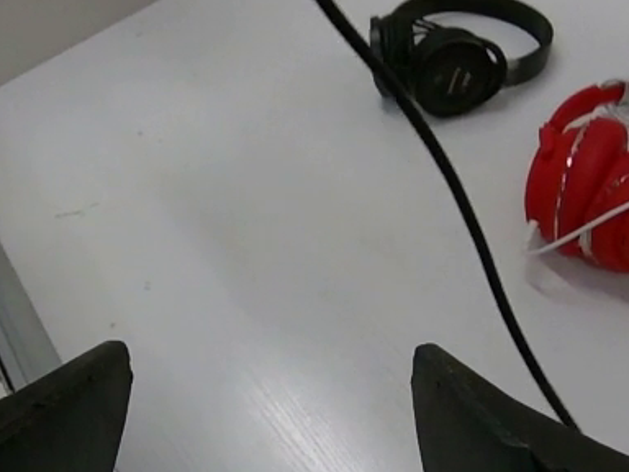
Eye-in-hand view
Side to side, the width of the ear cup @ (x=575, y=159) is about 4.6 centimeters.
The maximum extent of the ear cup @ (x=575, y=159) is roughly 7.5 centimeters.
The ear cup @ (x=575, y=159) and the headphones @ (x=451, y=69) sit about 15.7 centimeters from each other.
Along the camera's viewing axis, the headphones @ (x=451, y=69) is 51.1 centimeters out.
